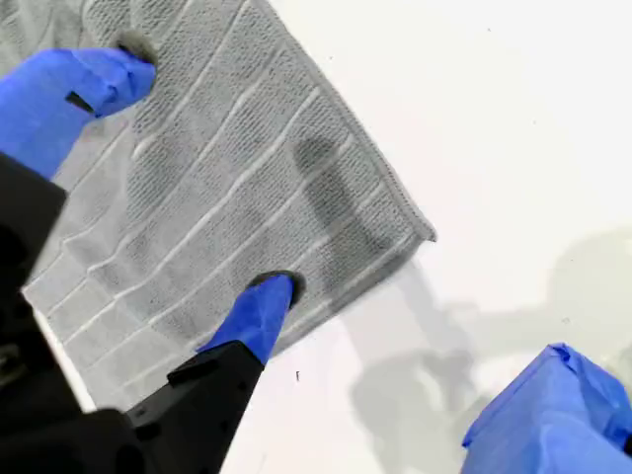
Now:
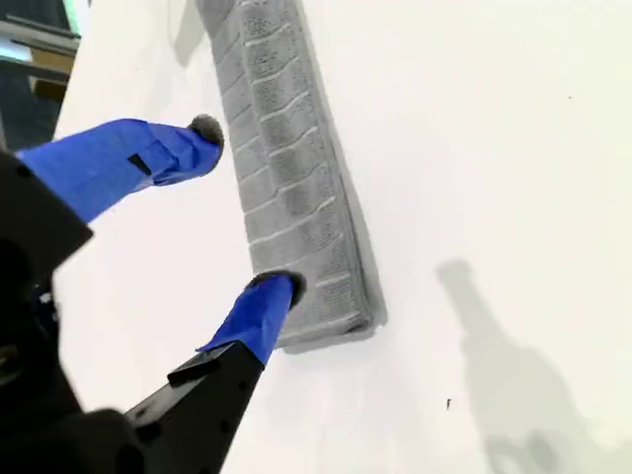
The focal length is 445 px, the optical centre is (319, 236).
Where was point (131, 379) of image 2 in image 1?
out of view
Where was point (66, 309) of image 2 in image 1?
out of view
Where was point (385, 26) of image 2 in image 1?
out of view
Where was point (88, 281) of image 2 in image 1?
out of view
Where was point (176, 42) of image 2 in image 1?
out of view
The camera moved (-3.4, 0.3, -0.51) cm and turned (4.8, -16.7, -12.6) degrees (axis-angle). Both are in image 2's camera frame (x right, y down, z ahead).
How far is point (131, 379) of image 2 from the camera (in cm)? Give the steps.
Same point in image 1: out of view, so can't triangulate
Depth by eye ~ 59.4 cm
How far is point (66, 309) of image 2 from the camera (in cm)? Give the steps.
Same point in image 1: out of view, so can't triangulate
Depth by eye ~ 87.0 cm
